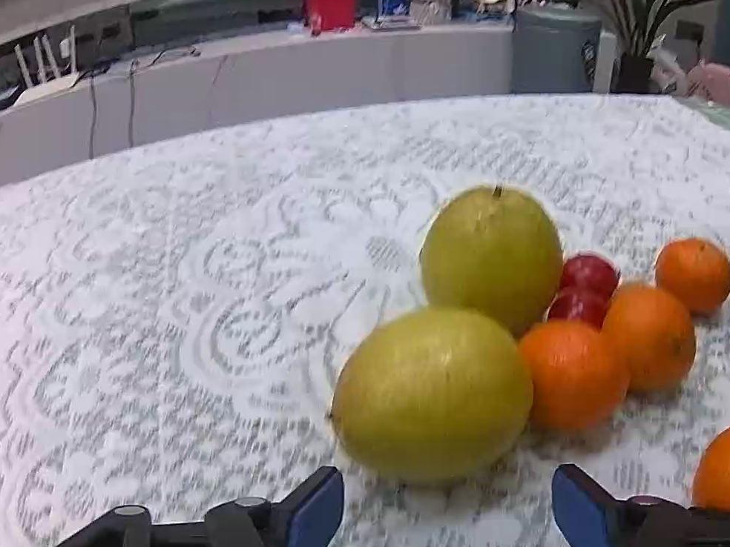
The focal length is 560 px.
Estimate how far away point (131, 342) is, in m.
0.250
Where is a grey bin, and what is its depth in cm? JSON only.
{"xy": [557, 39], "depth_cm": 132.7}
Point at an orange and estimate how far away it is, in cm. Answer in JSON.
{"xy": [578, 373], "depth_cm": 19.7}
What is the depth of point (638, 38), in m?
1.701
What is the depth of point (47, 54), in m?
1.143
